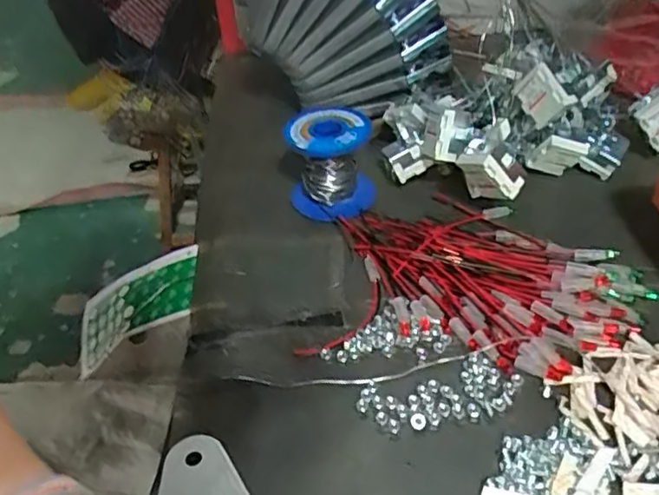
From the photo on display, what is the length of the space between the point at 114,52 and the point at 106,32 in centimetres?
3.5

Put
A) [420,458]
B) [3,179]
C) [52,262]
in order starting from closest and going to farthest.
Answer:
1. [420,458]
2. [52,262]
3. [3,179]

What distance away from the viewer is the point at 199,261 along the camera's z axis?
43.6 cm

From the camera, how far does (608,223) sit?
46.1 cm

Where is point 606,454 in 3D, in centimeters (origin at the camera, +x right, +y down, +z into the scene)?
(13.5, 10.1, 30.2)

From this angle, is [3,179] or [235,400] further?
[3,179]

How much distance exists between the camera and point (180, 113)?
1147mm

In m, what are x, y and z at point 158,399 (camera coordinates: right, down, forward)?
(-0.356, 0.314, 1.285)

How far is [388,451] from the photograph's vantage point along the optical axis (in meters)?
0.314

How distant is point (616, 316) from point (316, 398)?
181 millimetres

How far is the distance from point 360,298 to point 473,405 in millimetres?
102

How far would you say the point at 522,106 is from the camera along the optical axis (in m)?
0.456

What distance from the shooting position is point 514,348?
0.349 metres

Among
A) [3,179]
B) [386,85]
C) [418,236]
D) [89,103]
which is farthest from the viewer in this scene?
[3,179]

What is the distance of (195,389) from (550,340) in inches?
7.96

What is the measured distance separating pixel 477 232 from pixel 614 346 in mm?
119

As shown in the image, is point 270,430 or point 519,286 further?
point 519,286

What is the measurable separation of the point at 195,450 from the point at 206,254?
0.534 ft

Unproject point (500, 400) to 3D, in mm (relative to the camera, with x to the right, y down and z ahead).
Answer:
(91, 81, 329)

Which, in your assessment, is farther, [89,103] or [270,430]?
[89,103]

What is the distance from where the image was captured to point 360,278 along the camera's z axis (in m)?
0.409

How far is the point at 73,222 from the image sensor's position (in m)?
1.692

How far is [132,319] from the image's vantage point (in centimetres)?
42.6
